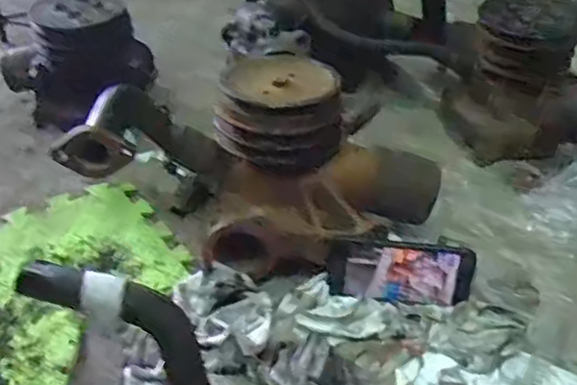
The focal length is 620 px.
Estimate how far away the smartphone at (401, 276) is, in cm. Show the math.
Edge pixels: (325, 267), (473, 277)
True size across the view ~ 17.0 cm
Size in pixels = sqrt((473 - 325)**2 + (277 - 267)**2) = 148 px
Depth = focal length * true size / size in pixels = 620 * 17.0 / 148 = 71.2 cm
